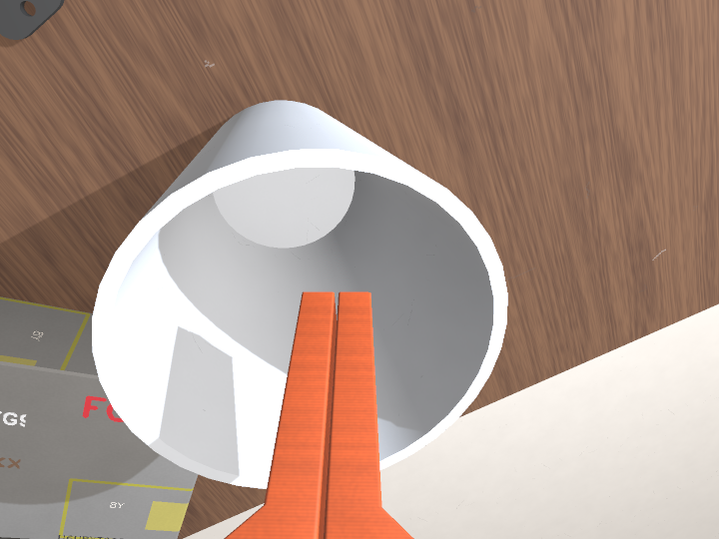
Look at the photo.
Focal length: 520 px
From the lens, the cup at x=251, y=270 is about eighteen centimetres away.
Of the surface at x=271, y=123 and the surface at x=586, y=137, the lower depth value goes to the surface at x=271, y=123.
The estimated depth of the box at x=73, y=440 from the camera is eighteen centimetres.
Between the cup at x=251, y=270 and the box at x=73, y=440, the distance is nine centimetres.
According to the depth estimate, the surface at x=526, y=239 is twenty-two centimetres from the camera.
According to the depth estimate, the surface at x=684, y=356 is one hundred forty centimetres from the camera.
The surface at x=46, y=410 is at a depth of eighteen centimetres.
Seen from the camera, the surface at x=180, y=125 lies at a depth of seventeen centimetres.
